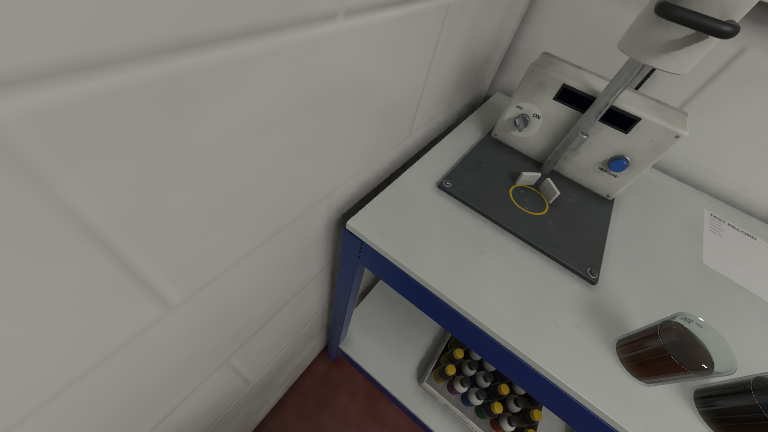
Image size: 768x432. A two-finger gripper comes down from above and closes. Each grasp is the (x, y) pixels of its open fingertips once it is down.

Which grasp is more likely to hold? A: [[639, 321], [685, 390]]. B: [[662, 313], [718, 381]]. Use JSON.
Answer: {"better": "A", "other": "misses"}

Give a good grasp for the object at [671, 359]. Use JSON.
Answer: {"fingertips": [[635, 319], [688, 391]]}

